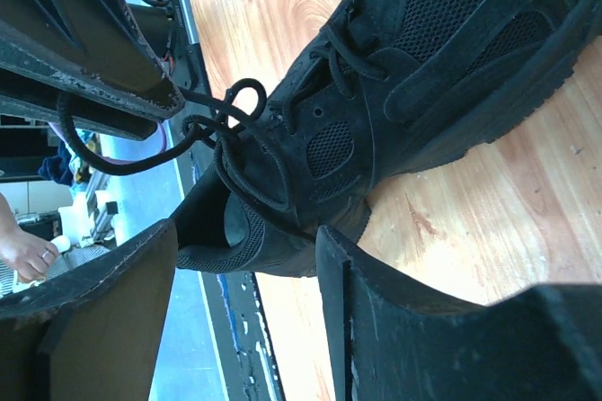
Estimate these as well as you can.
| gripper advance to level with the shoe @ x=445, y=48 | 4.5 centimeters |
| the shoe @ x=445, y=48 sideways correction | 7.3 centimeters to the right |
